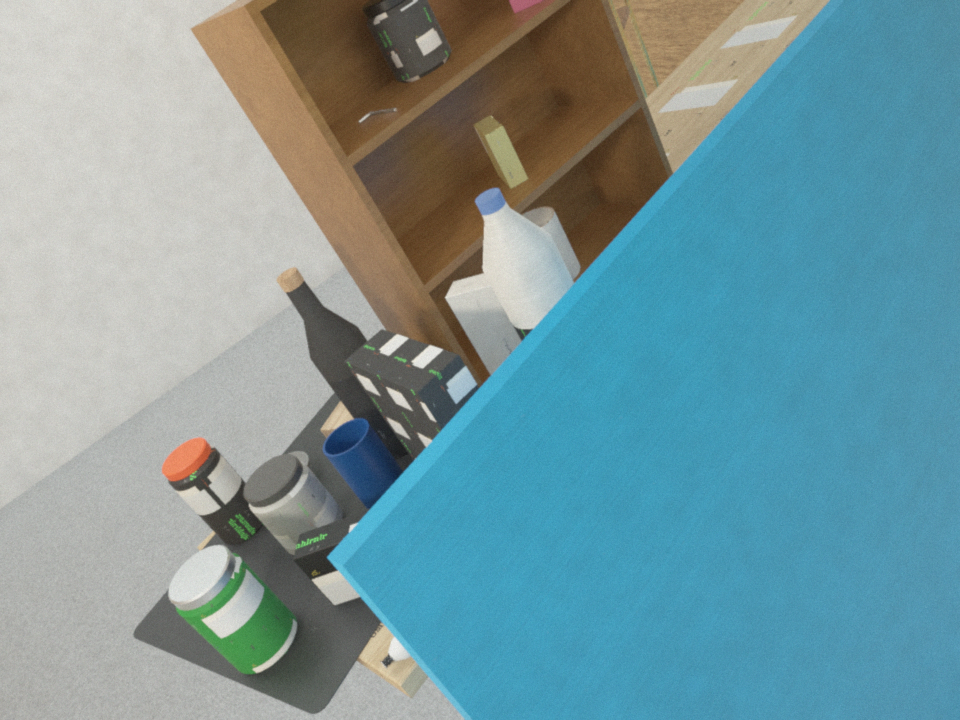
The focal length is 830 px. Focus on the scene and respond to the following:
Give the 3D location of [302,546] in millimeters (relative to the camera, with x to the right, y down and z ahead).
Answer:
(-204, 215, 951)

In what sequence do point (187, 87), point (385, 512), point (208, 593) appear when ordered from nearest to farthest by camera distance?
point (385, 512)
point (208, 593)
point (187, 87)

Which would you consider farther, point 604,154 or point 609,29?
point 604,154

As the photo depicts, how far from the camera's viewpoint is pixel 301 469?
1.060 metres

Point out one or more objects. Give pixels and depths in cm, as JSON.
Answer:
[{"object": "jar", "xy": [233, 609], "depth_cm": 90.3}]

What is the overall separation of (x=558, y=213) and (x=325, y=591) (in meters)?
0.757

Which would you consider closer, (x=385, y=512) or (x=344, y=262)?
(x=385, y=512)

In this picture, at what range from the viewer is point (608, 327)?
69.8 cm

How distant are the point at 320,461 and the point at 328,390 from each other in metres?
2.284

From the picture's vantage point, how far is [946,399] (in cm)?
123.6

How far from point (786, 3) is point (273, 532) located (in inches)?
63.42

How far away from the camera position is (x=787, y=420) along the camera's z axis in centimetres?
92.1

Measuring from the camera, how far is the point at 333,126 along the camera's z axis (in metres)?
1.132

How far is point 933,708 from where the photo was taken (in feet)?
4.422

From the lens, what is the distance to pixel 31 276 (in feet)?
12.701

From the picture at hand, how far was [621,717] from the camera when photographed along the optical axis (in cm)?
77.2

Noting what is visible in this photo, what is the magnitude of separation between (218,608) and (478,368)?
506mm

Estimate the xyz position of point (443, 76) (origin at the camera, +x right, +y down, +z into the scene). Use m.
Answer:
(-0.047, -0.365, 1.065)
